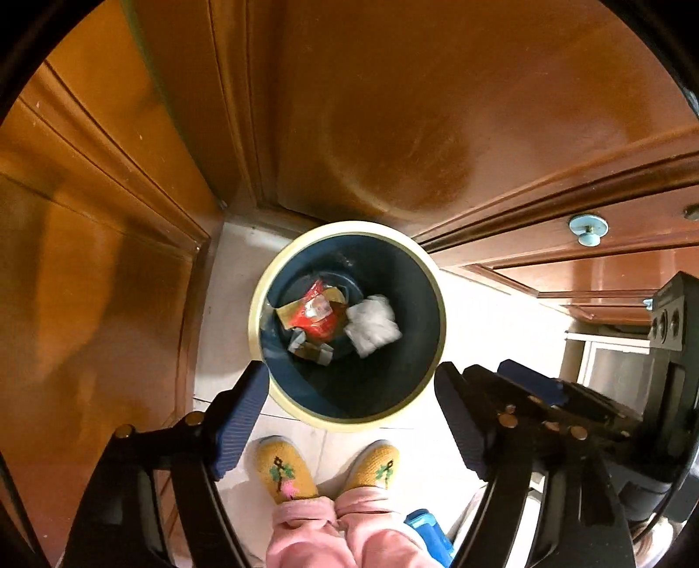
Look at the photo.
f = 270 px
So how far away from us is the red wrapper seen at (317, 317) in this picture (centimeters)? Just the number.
46

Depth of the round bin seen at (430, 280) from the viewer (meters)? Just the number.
0.33

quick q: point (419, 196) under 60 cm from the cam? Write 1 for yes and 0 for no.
1

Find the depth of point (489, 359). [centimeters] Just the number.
61

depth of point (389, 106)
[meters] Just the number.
0.13

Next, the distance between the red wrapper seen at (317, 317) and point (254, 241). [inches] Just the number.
7

